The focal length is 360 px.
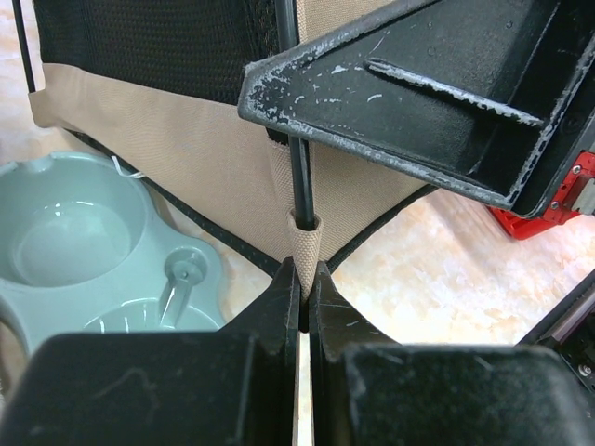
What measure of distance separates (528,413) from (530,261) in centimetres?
60.1

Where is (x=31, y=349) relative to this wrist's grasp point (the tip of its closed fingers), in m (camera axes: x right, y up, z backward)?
(-0.177, -0.063, -0.083)

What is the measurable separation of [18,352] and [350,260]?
314 millimetres

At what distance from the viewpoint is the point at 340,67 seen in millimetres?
95

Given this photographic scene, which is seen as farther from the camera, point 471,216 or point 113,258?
point 471,216

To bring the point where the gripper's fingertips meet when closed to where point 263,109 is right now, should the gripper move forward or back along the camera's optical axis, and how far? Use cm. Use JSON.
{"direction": "back", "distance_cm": 5.2}

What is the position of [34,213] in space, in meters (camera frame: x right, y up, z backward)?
(-0.239, 0.009, -0.321)

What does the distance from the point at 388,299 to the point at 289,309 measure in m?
0.343

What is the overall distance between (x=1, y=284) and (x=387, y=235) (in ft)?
1.261

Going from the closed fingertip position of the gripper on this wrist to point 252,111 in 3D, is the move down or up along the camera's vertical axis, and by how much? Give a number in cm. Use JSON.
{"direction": "up", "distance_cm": 4.9}

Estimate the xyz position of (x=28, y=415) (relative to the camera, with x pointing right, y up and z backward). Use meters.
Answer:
(-0.023, -0.016, -0.030)

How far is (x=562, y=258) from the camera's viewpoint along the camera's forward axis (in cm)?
56.7

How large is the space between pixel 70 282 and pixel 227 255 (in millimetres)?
140

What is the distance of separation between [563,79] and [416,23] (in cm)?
3.9

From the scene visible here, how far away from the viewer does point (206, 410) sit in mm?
30

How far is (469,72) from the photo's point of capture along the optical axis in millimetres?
99

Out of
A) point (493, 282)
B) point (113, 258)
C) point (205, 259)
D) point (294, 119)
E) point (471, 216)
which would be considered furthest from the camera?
point (471, 216)

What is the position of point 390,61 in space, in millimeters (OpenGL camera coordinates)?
(24, 43, -96)

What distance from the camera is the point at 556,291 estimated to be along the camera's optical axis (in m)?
0.521

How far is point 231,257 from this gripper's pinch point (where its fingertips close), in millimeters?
238

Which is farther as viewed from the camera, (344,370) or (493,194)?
(493,194)

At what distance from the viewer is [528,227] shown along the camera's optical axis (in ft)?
1.686

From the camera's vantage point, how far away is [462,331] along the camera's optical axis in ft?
1.397

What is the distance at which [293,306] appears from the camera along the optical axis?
9.6 centimetres

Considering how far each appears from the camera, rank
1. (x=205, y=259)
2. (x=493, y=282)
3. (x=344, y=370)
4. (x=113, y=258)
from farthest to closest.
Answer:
1. (x=493, y=282)
2. (x=113, y=258)
3. (x=205, y=259)
4. (x=344, y=370)

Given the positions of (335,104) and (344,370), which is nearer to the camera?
(344,370)

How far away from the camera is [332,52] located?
0.308ft
